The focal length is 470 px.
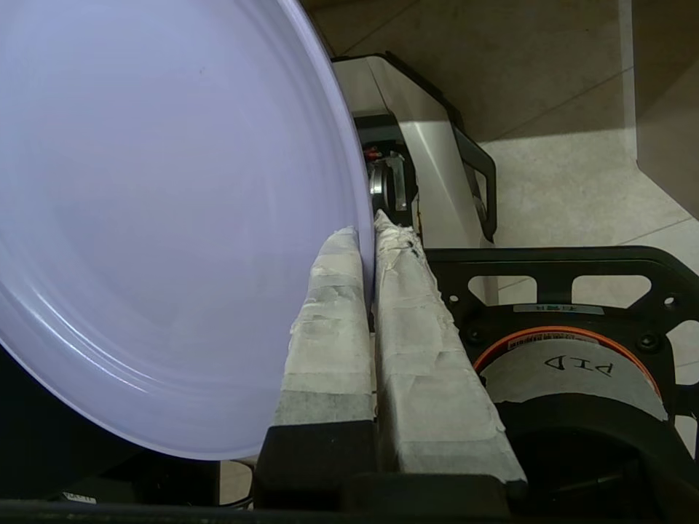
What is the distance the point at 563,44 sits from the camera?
2.717ft

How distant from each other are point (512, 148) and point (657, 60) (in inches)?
10.45

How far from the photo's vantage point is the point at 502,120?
906 mm

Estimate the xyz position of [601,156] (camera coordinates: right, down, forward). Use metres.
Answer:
(0.465, -0.195, 0.883)

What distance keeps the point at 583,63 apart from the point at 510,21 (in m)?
0.147

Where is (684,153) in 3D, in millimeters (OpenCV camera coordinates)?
(461, -149, 660)

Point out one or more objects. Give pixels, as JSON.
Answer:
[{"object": "dish", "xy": [100, 218]}]

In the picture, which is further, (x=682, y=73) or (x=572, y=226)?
(x=572, y=226)

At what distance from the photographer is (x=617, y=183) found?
0.894 m

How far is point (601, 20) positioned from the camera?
31.41 inches

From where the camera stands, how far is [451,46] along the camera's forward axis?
0.879 m

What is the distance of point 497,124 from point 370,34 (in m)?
0.302

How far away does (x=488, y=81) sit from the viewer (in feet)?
2.908

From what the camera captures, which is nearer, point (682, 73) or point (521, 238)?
point (682, 73)

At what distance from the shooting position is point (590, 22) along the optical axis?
2.638 ft

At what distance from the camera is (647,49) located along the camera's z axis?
73.4cm

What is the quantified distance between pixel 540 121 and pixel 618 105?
12.7 cm
